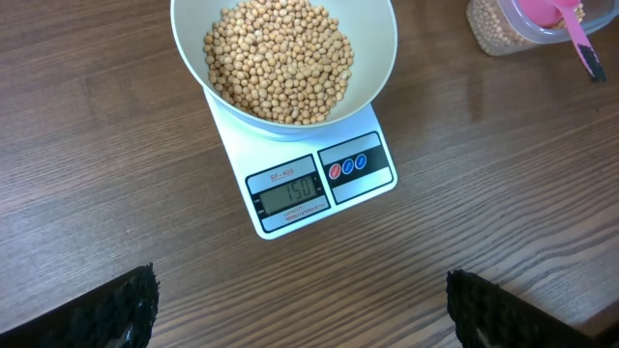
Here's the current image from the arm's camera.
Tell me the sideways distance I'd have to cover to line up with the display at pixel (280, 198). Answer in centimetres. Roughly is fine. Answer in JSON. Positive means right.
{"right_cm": -3}
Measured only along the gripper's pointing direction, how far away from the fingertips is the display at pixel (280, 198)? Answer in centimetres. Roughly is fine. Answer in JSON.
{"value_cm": 18}
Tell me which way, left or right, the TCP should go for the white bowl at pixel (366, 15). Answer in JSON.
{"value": "right"}
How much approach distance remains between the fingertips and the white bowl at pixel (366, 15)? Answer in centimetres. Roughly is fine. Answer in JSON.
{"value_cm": 24}
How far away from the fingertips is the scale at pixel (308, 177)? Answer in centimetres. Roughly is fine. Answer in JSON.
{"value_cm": 21}
